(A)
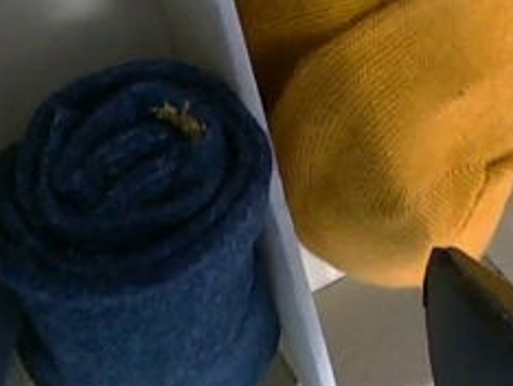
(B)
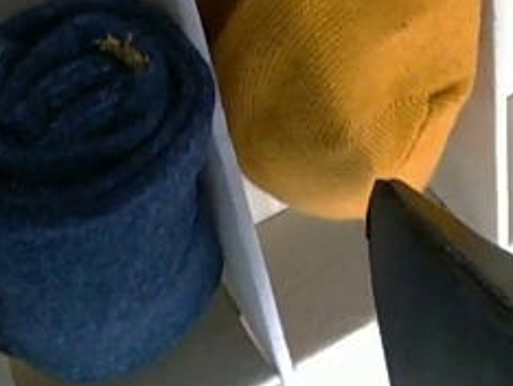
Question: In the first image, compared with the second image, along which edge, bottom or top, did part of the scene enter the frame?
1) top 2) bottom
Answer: 1

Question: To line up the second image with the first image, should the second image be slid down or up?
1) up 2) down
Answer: 2

